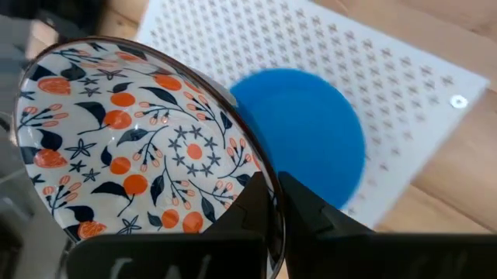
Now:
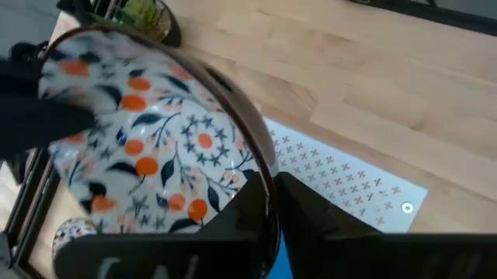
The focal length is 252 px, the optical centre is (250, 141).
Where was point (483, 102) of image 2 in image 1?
out of view
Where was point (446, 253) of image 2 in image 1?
on the gripper
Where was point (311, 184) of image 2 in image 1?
[342, 75]
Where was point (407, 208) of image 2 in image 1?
[458, 101]
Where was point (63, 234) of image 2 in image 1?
hidden
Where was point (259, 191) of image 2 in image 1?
on the gripper
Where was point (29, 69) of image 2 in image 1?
moved
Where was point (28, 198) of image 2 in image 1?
hidden
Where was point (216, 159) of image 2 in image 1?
moved
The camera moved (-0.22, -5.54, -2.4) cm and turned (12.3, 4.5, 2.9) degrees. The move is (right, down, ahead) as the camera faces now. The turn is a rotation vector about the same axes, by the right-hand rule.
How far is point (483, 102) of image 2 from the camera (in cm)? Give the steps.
Same point in image 1: out of view, so can't triangulate
Depth ≈ 32.5 cm
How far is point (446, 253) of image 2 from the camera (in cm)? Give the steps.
Same point in image 1: it moves with the camera, so can't triangulate
Depth ≈ 3.5 cm
